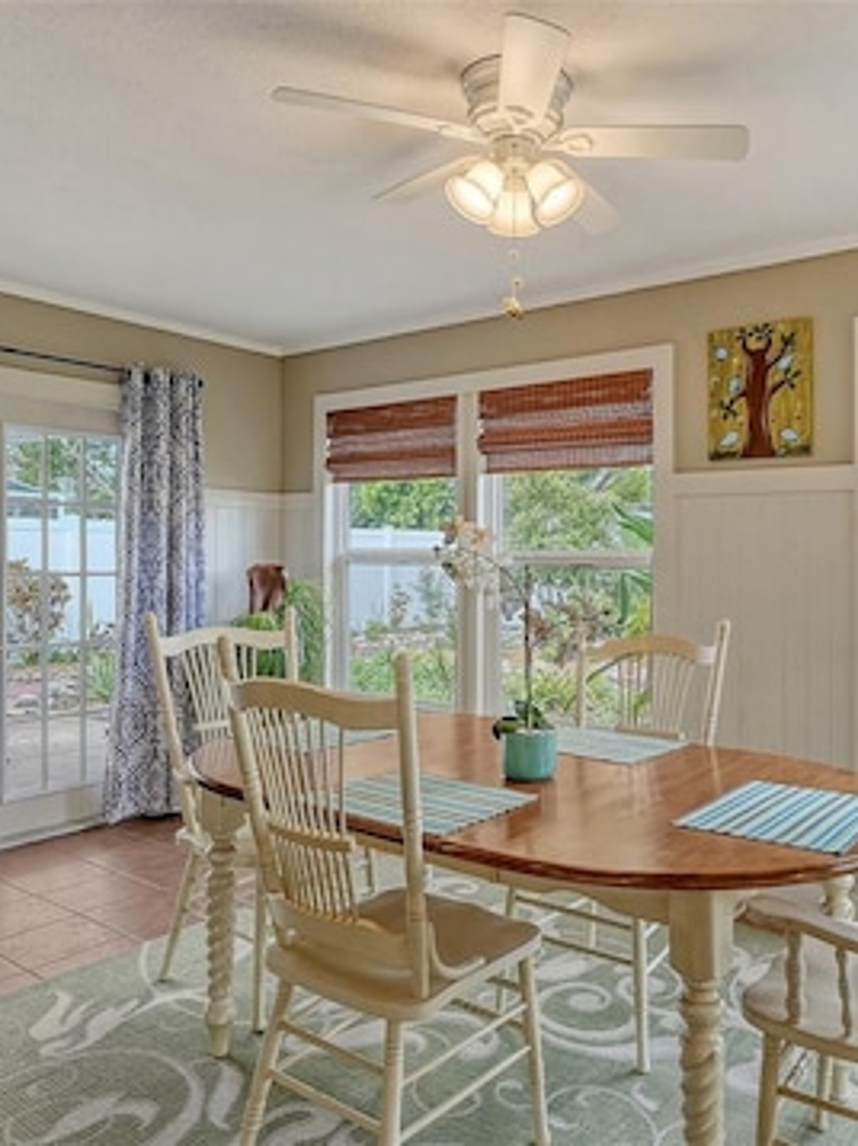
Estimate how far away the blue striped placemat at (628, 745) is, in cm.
260.4
